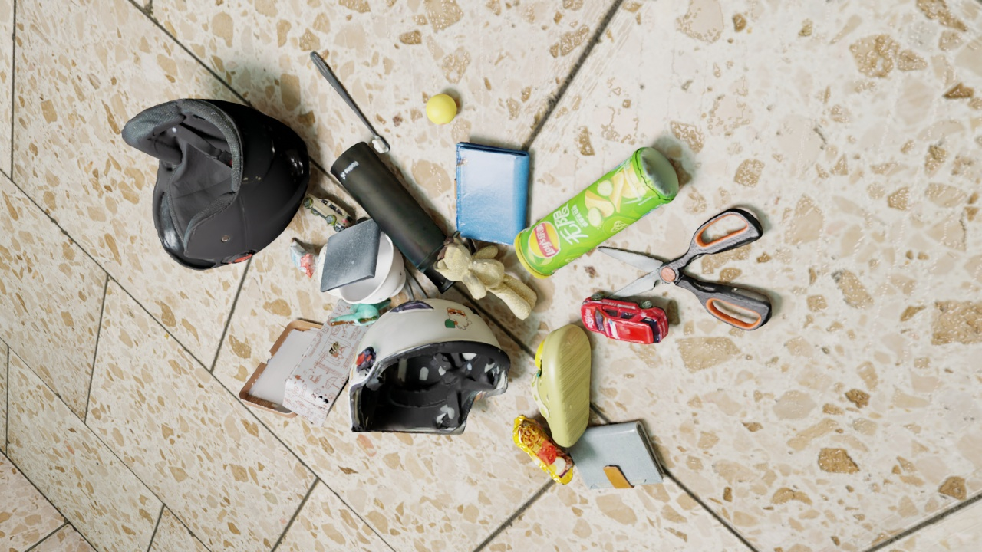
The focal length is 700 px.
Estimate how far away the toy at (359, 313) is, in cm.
107.7
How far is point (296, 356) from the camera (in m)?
1.113
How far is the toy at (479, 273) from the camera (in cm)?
97.5
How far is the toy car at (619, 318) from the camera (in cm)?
91.2
